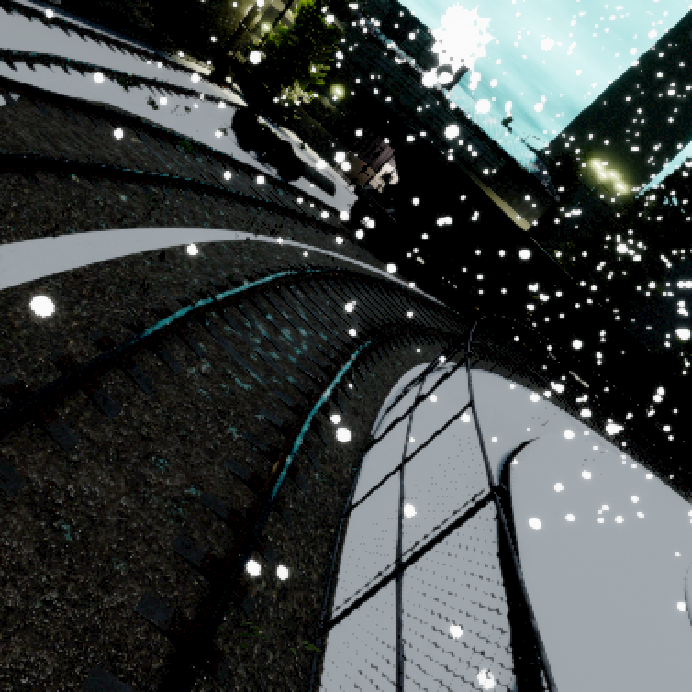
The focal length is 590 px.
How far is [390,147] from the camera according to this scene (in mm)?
39970

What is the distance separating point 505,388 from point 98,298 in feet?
57.6

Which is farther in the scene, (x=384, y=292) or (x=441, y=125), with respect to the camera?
(x=441, y=125)

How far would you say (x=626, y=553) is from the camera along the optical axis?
15.2 metres

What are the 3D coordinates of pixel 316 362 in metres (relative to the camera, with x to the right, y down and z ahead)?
(-0.54, 0.25, 9.76)

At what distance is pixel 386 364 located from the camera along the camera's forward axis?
13024 mm

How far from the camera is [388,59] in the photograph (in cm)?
3648

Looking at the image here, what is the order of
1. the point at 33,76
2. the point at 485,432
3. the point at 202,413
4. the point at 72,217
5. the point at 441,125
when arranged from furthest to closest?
the point at 441,125
the point at 485,432
the point at 33,76
the point at 72,217
the point at 202,413

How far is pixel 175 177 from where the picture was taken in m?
11.0

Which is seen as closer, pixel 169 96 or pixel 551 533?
pixel 551 533

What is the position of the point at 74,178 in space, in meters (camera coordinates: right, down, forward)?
(-4.06, -2.49, 8.16)

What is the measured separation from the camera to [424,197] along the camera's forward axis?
2181 cm

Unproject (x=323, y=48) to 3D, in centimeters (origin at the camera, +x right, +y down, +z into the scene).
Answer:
(-134, -1650, 3173)

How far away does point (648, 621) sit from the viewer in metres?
12.4

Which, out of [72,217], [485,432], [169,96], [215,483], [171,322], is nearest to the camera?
[215,483]

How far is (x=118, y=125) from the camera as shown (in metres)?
11.5

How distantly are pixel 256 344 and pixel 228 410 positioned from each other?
6.81 ft

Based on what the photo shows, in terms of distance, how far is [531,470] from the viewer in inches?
577

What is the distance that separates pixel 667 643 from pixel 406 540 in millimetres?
7285

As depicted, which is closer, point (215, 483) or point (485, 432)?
point (215, 483)

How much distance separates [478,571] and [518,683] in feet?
5.08

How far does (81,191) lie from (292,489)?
5282 mm

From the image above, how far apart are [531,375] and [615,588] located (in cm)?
1515
